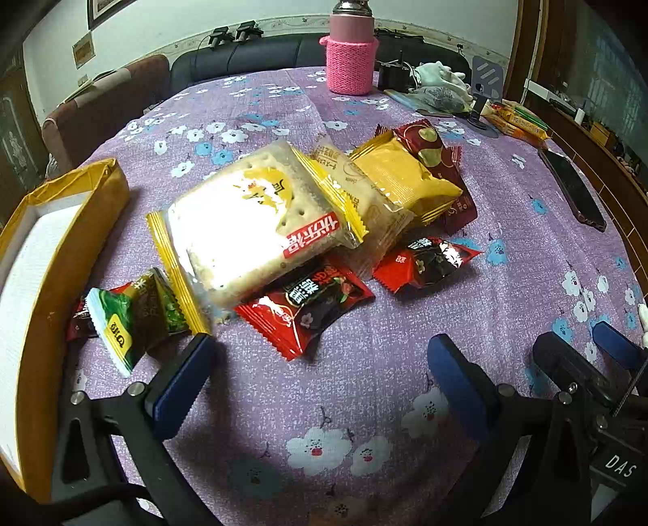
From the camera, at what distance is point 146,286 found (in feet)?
0.308

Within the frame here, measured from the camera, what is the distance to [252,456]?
0.263 ft

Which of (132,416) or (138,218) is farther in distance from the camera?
(138,218)

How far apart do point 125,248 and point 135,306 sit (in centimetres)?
9.3

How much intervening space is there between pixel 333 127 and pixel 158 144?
0.192m

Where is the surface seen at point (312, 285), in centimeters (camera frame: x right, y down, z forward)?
(-0.4, 0.8, 11.2)

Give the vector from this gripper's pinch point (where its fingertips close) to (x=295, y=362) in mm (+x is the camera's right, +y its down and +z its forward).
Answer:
(-12, 8, -24)

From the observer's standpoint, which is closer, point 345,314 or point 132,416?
point 132,416

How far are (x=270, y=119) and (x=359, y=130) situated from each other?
103 millimetres

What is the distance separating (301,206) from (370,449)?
112 millimetres

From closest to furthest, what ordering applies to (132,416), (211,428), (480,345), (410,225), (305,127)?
(132,416)
(211,428)
(480,345)
(410,225)
(305,127)

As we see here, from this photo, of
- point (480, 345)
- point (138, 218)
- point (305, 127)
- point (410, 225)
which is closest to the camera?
point (480, 345)

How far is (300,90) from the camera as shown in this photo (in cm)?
34.5

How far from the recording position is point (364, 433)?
0.087m

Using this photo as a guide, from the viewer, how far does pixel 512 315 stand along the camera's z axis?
116 mm

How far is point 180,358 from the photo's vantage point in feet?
0.266

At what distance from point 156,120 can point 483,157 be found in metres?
0.492

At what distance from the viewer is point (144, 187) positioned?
0.190m

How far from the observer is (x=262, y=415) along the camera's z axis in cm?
9.2

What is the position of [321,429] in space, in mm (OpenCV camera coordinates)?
(0, 68, 89)

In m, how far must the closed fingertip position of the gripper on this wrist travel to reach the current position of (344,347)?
0.023

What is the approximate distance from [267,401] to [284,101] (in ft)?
1.212

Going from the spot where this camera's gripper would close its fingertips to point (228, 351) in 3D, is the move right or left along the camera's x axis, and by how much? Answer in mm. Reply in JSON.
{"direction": "left", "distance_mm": 44}

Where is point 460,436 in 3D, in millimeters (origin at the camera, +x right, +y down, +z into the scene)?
(64, 78, 82)

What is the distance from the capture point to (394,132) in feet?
0.498

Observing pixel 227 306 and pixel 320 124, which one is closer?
pixel 227 306

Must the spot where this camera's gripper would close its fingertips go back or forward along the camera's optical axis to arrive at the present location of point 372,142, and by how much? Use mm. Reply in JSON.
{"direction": "forward", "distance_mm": 27}
